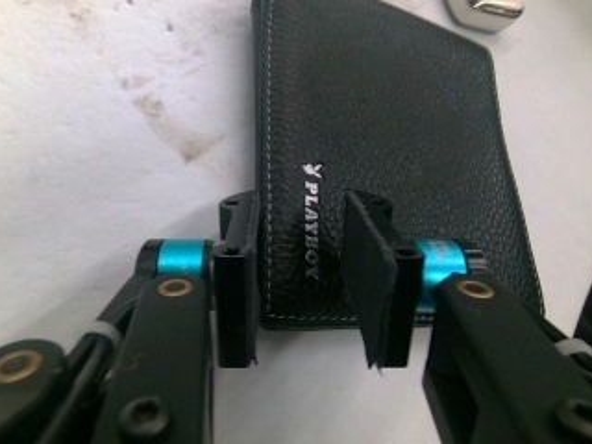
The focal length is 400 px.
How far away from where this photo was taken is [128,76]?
0.368 ft

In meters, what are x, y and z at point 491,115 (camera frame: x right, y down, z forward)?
(0.081, -0.045, 0.174)

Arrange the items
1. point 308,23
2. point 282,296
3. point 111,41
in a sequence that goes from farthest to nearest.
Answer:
point 308,23
point 111,41
point 282,296

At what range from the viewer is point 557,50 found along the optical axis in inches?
9.86

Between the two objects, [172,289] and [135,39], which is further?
[135,39]

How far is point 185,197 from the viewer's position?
10.9cm

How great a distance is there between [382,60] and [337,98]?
36 millimetres

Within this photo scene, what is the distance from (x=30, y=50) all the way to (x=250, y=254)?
0.283ft

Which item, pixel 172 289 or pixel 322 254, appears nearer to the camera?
pixel 172 289

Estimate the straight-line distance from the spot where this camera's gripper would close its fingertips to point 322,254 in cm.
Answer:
1.3

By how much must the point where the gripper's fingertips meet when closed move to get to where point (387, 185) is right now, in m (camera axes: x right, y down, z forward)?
(0.027, -0.019, 0.011)

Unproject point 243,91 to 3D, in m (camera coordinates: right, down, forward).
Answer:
(-0.017, -0.042, 0.128)

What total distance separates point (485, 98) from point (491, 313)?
13.7 cm

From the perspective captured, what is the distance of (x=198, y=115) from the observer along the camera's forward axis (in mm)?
119

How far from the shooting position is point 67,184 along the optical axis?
9.5cm

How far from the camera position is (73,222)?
93 millimetres

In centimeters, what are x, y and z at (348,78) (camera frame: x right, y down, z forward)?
(1.8, -4.9, 13.7)

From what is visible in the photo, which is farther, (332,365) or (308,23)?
(308,23)

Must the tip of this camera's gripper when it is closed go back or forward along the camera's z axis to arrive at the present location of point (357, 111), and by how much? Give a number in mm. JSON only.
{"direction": "forward", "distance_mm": 19}

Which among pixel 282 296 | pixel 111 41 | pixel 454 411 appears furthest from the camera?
pixel 111 41

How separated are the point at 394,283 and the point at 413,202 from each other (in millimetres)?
62

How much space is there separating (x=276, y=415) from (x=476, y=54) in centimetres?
17.3

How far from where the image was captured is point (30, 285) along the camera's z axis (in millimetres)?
85

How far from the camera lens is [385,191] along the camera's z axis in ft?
0.41

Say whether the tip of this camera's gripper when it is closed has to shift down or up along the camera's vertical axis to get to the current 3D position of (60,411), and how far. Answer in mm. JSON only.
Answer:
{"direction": "down", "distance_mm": 17}

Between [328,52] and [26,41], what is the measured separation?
9.0 cm

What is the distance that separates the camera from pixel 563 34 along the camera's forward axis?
263 mm
